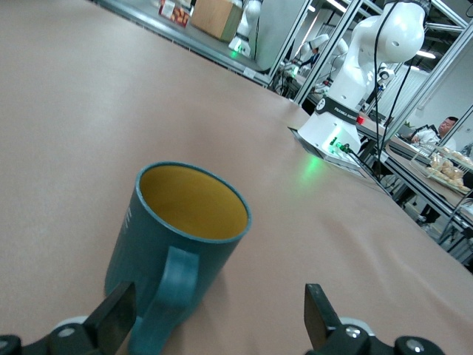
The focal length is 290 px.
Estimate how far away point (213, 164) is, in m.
0.476
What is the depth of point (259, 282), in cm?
29.8
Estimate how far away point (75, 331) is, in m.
0.104
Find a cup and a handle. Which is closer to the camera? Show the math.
Cup: at (186, 221), depth ≈ 23.3 cm
Handle: at (151, 330), depth ≈ 16.2 cm
Comparison: 16.2 < 23.3
Closer: handle
